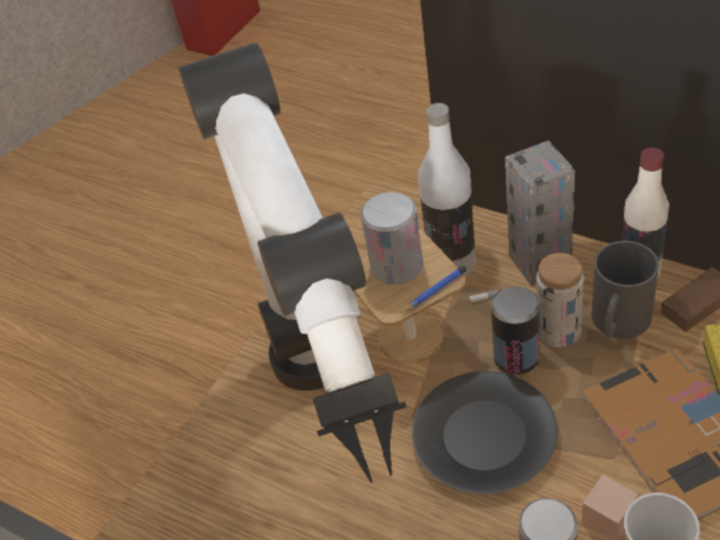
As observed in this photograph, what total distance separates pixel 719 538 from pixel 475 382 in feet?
1.225

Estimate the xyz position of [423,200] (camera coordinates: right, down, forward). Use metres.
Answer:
(0.093, -0.101, 1.433)

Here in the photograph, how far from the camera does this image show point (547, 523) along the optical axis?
1.091m

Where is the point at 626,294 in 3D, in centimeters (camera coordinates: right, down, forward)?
(36.4, 3.3, 133.2)

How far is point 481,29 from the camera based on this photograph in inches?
66.00

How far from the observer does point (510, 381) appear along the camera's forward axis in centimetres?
136.0

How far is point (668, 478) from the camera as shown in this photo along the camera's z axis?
4.023 feet

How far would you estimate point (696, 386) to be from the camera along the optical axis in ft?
4.308

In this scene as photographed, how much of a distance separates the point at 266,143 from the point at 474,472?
1.672ft

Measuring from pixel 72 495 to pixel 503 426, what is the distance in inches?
54.76

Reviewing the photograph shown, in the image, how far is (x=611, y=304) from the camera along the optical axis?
1326 mm

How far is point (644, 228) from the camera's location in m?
1.379

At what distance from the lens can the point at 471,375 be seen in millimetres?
1374

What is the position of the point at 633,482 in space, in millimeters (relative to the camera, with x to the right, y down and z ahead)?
(351, 272, 1245)

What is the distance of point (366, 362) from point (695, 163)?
85.7 centimetres

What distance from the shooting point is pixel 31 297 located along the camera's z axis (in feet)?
9.284
